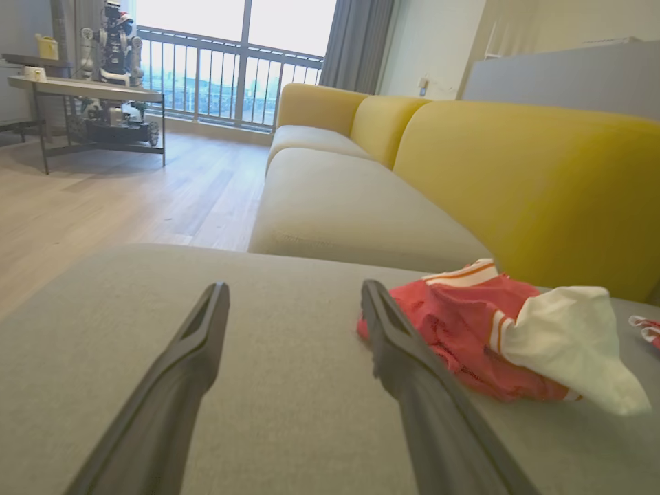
Q1. What's the 3D distance the spot at (219,306) to the spot at (581,18)?
A1. 1985 millimeters

Q2. need distance the spot at (636,342) to the spot at (121,203)
A2. 1770 millimeters

Q3. Could you estimate how much farther the spot at (581,18) is from the camera than the spot at (636,342)?
A3. 1008 millimeters

Q4. How far from the spot at (266,449) is the spot at (40,232)?
A4. 1375 millimeters

